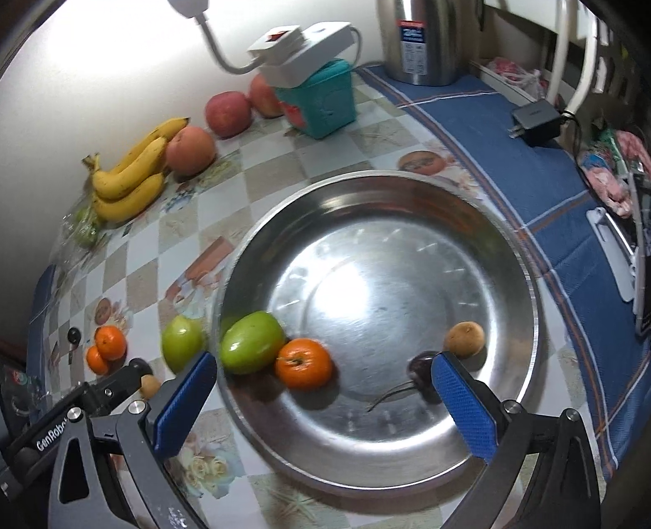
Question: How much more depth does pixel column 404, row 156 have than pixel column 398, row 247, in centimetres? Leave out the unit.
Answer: 4.3

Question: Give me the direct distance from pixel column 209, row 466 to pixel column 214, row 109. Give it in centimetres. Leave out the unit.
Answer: 43.0

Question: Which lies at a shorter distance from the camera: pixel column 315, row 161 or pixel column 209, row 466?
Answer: pixel column 209, row 466

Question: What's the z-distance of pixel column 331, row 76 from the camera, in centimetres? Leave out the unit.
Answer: 21.6

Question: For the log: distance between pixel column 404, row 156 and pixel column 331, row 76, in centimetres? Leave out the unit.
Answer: 11.7

